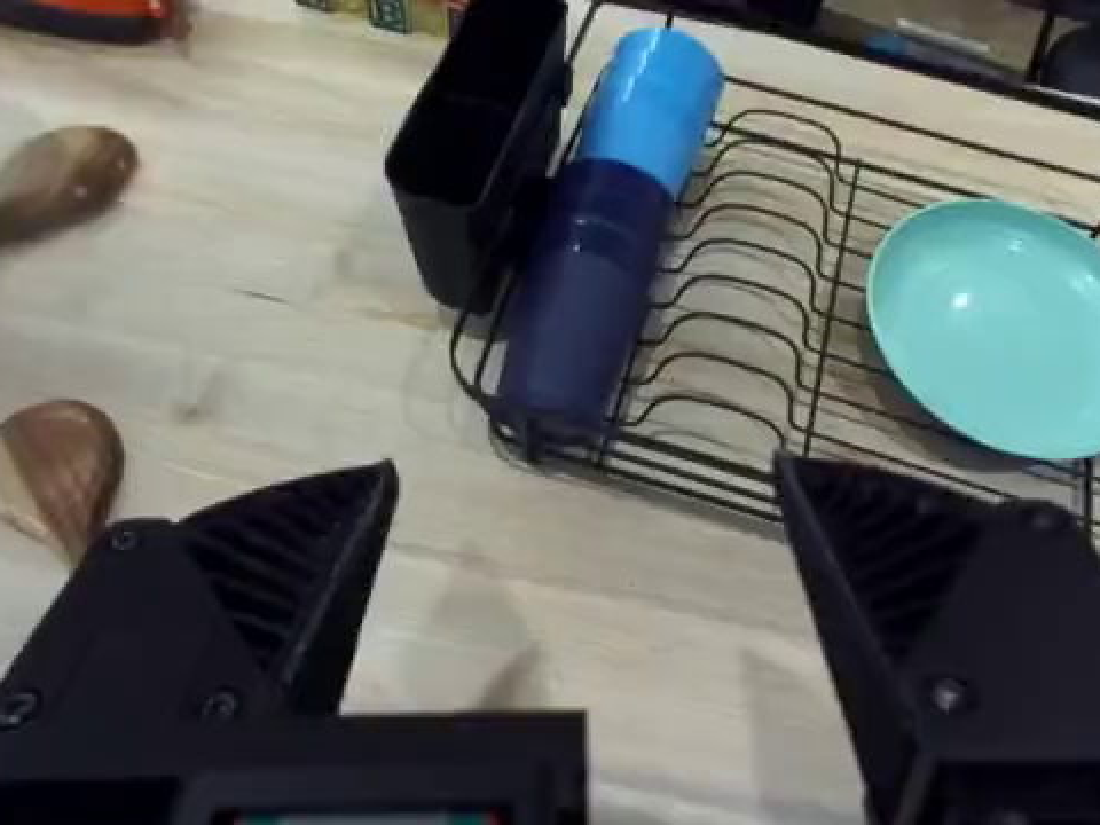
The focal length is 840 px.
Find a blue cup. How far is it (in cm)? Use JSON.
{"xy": [651, 104], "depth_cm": 47.7}
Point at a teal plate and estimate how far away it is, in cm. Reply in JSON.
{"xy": [1014, 324], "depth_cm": 51.4}
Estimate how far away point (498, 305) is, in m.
0.509
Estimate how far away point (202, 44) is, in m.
0.597
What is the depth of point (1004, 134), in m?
0.609
